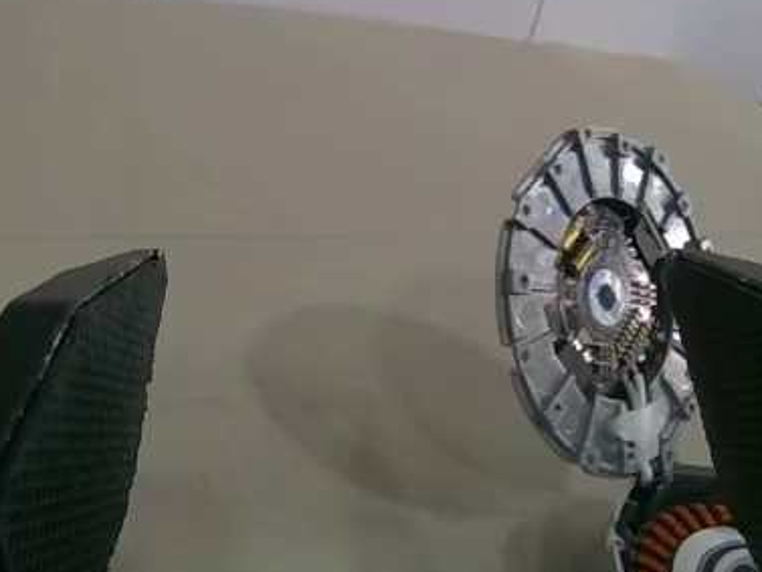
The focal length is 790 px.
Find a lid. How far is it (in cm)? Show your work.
Pixel: (585, 318)
Endpoints: (582, 468), (614, 132)
Size in the image = √((614 − 582)² + (468 − 132)²) = 338 px
Actual size ≈ 9.1 cm
Distance from the camera = focal length × actual size / size in the image = 790 × 9.1 / 338 = 21.3 cm
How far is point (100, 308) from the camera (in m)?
0.079
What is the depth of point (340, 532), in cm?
20.4
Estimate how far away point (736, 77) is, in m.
0.939
